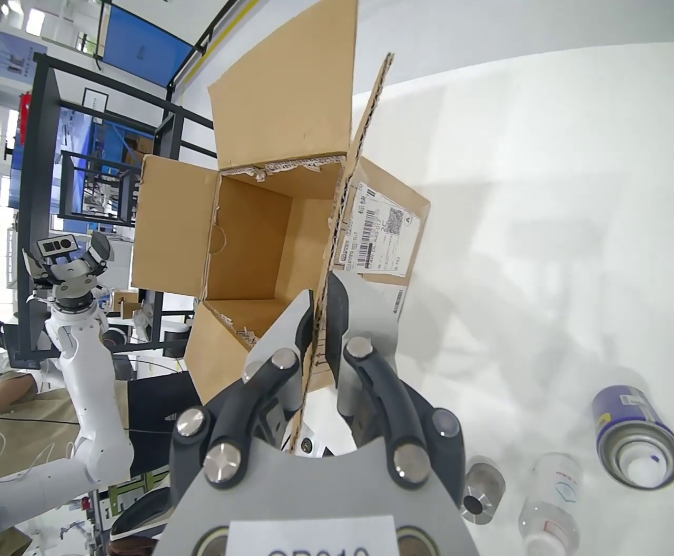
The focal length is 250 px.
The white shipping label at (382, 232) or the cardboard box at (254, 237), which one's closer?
the white shipping label

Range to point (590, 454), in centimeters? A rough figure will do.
about 20 centimeters

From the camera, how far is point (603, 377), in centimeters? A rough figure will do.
about 20 centimeters

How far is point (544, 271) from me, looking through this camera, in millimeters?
about 236 millimeters

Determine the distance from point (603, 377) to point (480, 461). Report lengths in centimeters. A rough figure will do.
about 15 centimeters

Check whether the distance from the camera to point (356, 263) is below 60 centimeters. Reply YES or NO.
YES

